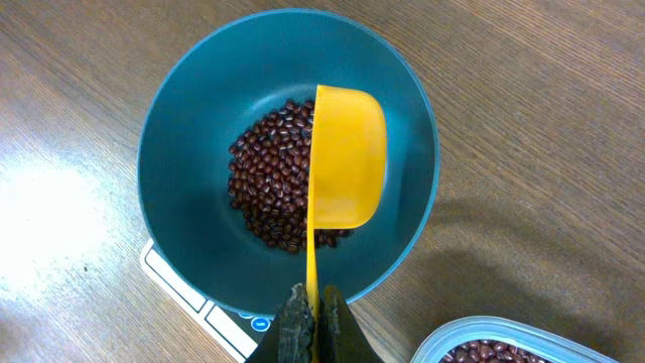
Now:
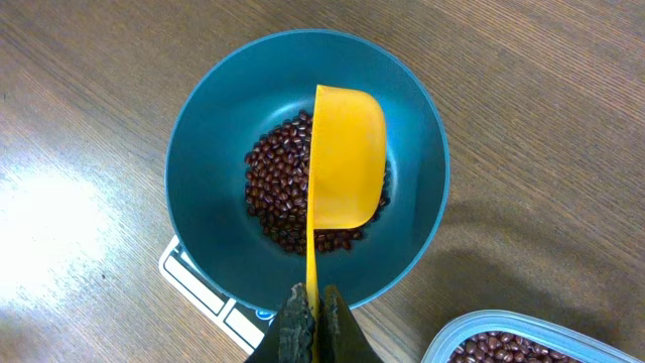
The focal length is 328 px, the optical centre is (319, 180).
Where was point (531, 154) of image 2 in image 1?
[534, 150]
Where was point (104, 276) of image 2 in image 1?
[86, 269]
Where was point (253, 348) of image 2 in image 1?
[234, 348]
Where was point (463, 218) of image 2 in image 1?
[458, 217]
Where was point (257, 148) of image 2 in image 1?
[242, 139]
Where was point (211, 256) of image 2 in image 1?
[184, 251]
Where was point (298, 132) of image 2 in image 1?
[285, 123]
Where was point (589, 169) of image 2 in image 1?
[596, 168]
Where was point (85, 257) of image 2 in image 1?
[68, 249]
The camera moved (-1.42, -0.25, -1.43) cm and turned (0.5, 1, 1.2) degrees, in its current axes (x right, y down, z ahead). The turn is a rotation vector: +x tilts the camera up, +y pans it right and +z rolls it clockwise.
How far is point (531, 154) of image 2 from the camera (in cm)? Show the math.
Same point in image 1: (534, 150)
Lens distortion: small
Without the rotation = (534, 150) rotated by (-0.5, -1, -1.2) degrees = (525, 149)
Disparity in x = 525 - 531 = -6 px, too small to triangulate
Depth by eye: about 26.7 cm
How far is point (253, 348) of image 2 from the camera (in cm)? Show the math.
Same point in image 1: (234, 348)
Lens distortion: small
Without the rotation = (234, 348) rotated by (-0.5, -1, -1.2) degrees = (231, 354)
Disparity in x = 231 - 253 = -22 px
Pixels from centre = 231 - 319 = -88 px
Depth = (focal length * move right - pixels from centre * move ahead) / disparity = (328 * (-1.42) - (-88) * (-1.43)) / (-22) = (-465.76 - 125.84) / (-22) = -591.6 / (-22) = 26.9 cm
